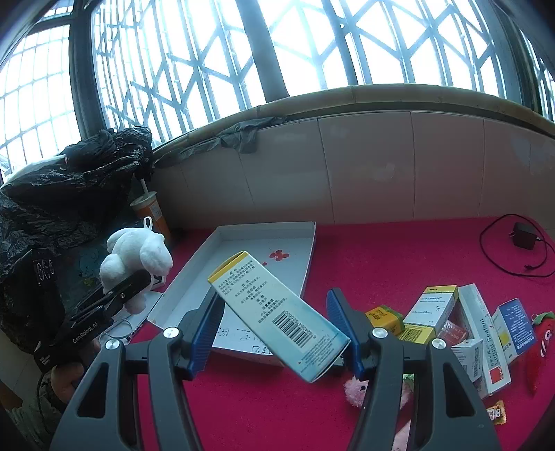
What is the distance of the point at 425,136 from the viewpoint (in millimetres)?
324

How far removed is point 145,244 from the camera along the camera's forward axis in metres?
0.176

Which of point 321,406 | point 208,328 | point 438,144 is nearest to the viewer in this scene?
point 208,328

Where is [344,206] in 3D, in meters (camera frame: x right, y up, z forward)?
(0.163, 0.067, 0.474)

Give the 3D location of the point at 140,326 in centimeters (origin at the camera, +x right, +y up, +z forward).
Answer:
(-27.3, -18.6, 34.6)

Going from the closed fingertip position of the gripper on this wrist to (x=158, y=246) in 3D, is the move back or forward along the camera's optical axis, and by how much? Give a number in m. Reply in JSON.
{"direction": "forward", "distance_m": 0.047}

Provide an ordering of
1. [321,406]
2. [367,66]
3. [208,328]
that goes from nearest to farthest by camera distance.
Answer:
1. [208,328]
2. [321,406]
3. [367,66]

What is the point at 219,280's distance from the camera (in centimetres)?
9.4

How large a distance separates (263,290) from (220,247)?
18.26 inches

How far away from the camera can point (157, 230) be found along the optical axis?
0.550 metres

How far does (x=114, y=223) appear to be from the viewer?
0.465 meters

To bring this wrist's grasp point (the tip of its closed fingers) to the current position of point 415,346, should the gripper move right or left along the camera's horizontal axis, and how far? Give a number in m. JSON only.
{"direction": "right", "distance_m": 0.056}

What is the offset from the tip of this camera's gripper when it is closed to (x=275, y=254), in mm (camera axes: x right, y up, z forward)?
(1, -4, 326)

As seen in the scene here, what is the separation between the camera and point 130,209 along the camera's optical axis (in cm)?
52.2

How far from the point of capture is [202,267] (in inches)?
18.60

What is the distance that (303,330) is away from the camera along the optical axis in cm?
7.7

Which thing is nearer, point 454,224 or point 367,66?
point 454,224

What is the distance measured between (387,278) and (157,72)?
41.44 inches

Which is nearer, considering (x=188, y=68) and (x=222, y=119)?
(x=222, y=119)

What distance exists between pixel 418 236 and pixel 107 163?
2.458 feet

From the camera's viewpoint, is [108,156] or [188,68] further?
[188,68]

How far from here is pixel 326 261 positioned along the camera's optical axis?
40.2 centimetres

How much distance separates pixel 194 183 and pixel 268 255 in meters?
0.308

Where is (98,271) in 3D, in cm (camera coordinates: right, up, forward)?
(-45.9, -9.4, 41.3)

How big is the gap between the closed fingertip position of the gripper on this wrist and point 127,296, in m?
0.148

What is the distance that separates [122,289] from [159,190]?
559 mm

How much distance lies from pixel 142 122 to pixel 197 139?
54.7 cm
